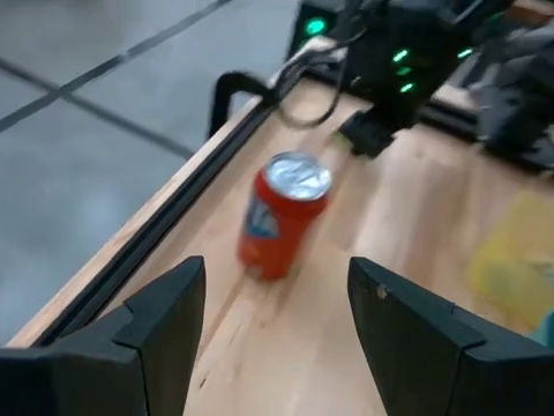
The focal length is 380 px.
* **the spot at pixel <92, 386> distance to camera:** 4.0 cm
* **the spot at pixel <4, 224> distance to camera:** 128.7 cm
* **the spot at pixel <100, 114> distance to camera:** 181.4 cm
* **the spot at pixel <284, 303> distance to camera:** 36.7 cm
